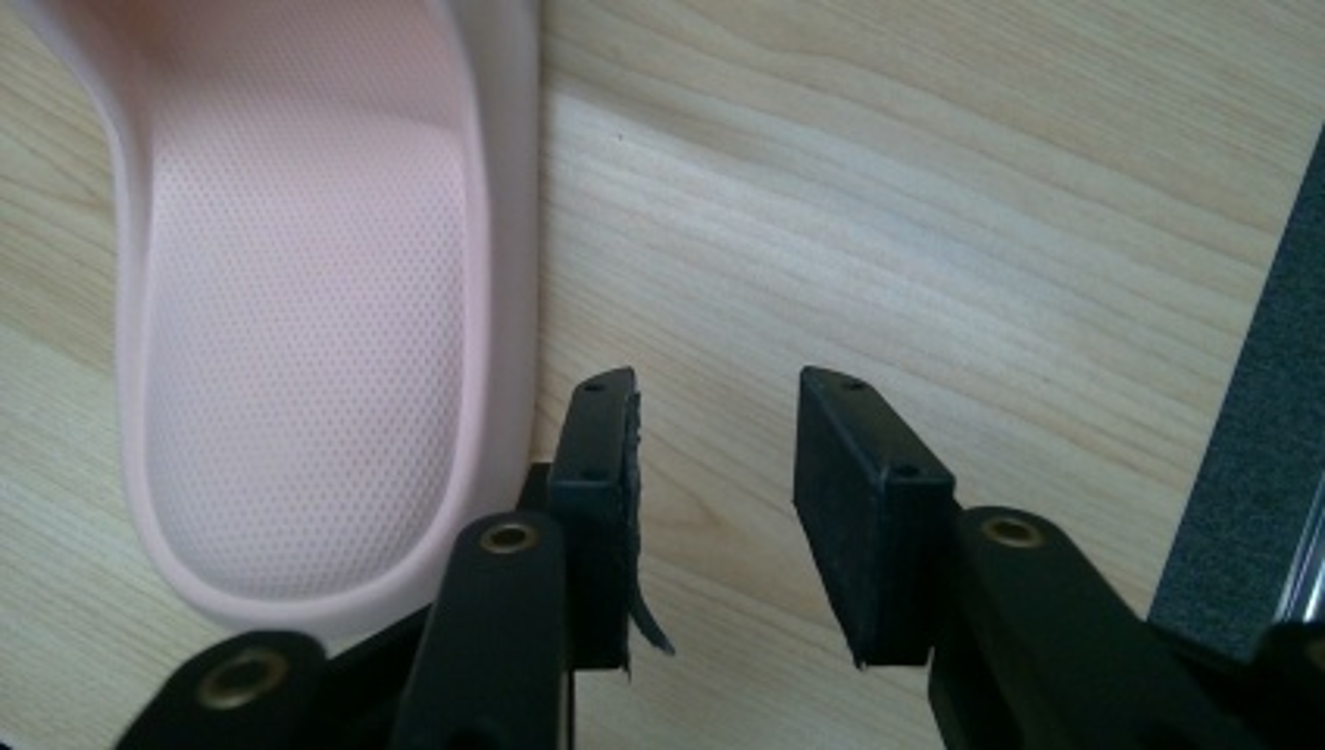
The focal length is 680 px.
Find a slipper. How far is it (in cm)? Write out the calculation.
Position in the image: (320, 123)
Edge pixels: (117, 318), (532, 318)
Size in the image = 532 - 117 = 415 px
Actual size ≈ 8.9 cm
Depth = focal length * actual size / size in the image = 680 * 8.9 / 415 = 14.6 cm
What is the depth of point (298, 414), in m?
0.140
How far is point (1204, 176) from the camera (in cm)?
18.0
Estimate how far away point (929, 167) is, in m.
0.181
